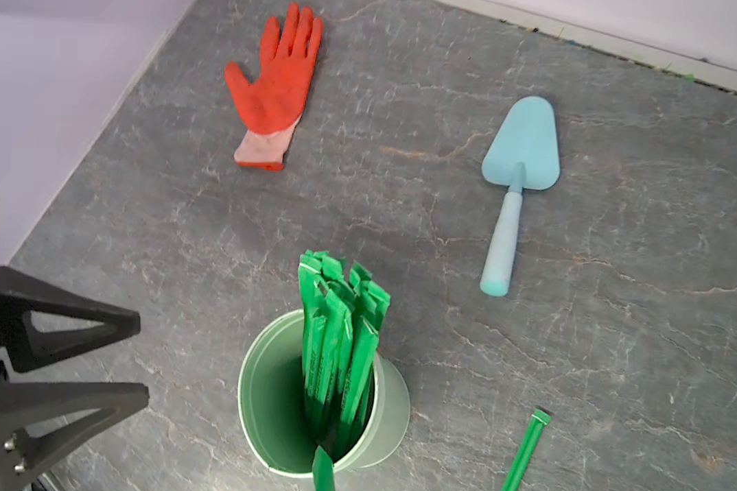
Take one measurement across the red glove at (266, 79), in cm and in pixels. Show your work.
Real size ≈ 18.4 cm
Endpoints: (245, 166), (279, 32)
Size in the image = √((279 - 245)² + (166 - 32)²) = 138 px
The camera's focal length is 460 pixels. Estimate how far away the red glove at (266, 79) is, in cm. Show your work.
Depth = focal length · real size / size in the image = 460 · 18.4 / 138 = 61.3 cm
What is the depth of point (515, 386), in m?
0.421
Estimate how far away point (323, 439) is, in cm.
37.1
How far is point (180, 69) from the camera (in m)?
0.672
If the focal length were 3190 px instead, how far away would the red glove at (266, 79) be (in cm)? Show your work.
Depth = focal length · real size / size in the image = 3190 · 18.4 / 138 = 425.3 cm
